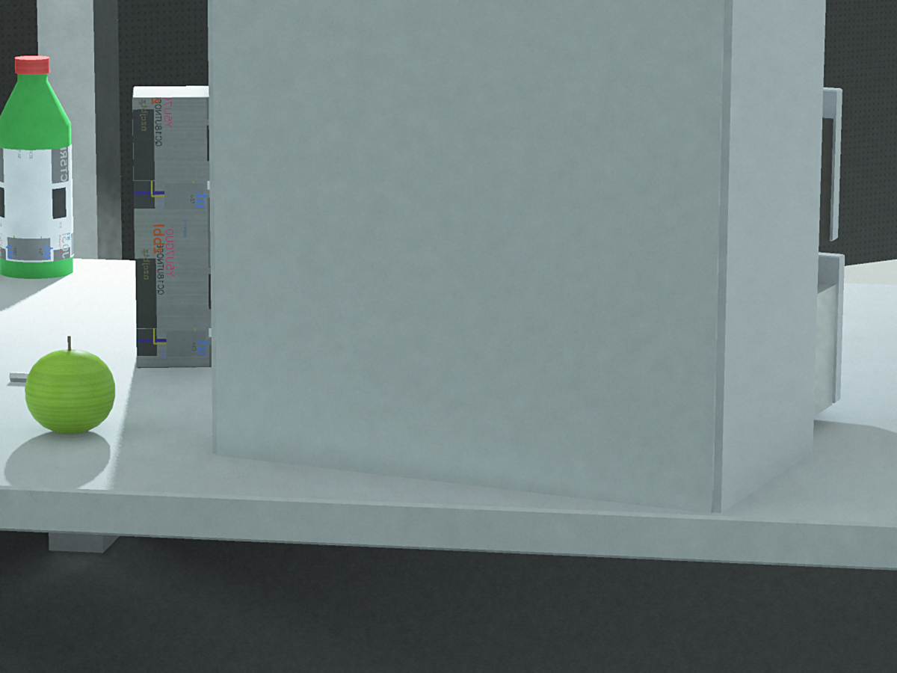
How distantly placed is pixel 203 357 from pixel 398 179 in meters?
0.418

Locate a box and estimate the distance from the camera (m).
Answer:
(172, 226), 2.324 m

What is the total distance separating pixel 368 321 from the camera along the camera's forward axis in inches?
78.88

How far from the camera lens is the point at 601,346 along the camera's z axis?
193.7 cm

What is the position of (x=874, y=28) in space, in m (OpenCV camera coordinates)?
(1.062, -0.769, 7.675)

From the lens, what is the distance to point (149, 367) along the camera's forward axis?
2.345m

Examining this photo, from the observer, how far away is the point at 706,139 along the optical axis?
6.177ft

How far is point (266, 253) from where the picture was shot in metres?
2.027

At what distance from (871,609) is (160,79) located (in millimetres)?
2373

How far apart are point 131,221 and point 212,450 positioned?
177.76 inches

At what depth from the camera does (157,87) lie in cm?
236.2

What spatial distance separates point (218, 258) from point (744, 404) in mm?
365

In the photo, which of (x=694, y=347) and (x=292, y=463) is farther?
(x=292, y=463)

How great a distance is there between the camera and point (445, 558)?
5.051 m

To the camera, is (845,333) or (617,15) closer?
(617,15)

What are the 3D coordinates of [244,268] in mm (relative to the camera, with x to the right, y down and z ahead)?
(-135, -45, 2036)

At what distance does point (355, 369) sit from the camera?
2014 millimetres

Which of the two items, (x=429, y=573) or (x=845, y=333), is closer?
(x=845, y=333)
